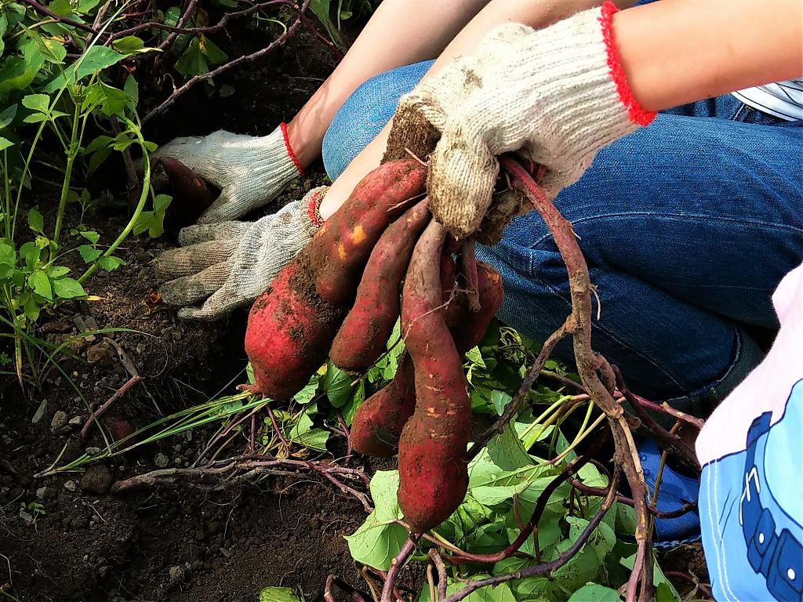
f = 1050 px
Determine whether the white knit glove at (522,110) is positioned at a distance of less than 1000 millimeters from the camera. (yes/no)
yes
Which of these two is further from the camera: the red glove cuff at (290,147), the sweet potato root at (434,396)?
the red glove cuff
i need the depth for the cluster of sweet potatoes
around 681 millimeters
